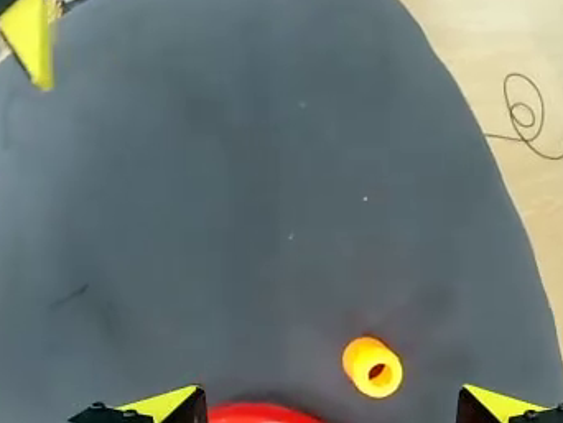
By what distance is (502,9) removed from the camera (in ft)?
3.937

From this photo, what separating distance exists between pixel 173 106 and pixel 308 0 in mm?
162

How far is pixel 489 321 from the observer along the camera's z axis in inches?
8.44

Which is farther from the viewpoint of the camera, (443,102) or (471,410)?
(443,102)

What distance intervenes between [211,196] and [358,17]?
212 mm

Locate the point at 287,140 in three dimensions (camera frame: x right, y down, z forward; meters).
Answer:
(0.003, -0.054, 0.263)

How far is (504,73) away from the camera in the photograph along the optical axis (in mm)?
1112

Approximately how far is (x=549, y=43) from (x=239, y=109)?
1686mm

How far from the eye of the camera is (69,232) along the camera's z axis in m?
0.265

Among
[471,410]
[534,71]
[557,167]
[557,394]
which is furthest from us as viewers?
[534,71]

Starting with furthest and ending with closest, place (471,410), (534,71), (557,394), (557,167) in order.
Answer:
(534,71) → (557,167) → (557,394) → (471,410)

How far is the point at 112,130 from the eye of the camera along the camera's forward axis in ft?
0.928

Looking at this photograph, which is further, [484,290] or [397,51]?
[397,51]

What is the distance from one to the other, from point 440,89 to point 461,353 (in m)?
0.216

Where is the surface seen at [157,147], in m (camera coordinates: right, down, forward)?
(-0.103, -0.055, 0.273)

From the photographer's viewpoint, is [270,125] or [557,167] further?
[557,167]

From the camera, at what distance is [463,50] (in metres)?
1.146

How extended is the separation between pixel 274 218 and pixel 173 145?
10.5cm

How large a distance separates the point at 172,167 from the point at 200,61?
0.337 feet

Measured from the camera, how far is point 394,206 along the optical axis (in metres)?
0.243

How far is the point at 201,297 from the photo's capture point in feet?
0.789

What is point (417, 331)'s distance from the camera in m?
0.220

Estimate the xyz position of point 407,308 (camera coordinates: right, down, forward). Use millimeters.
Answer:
(87, 67, 224)
